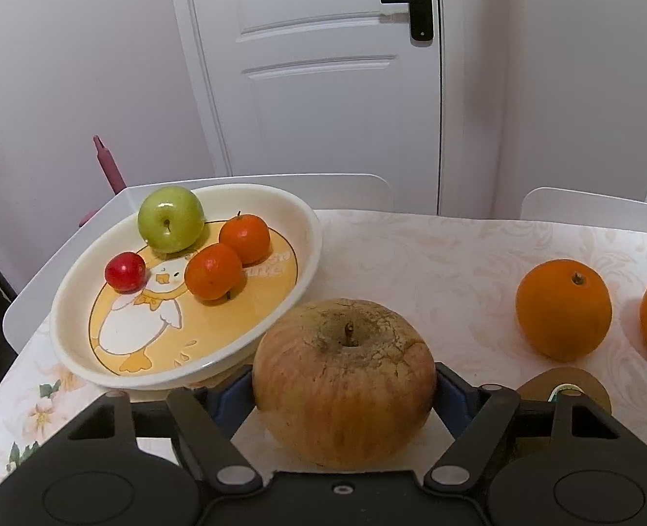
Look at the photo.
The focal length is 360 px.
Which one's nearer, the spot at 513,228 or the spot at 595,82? The spot at 513,228
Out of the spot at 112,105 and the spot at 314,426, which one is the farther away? The spot at 112,105
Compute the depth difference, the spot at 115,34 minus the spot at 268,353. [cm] 59.9 centimeters
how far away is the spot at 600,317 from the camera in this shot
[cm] 14.5 centimeters
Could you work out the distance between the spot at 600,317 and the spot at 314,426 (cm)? 15.2 centimeters
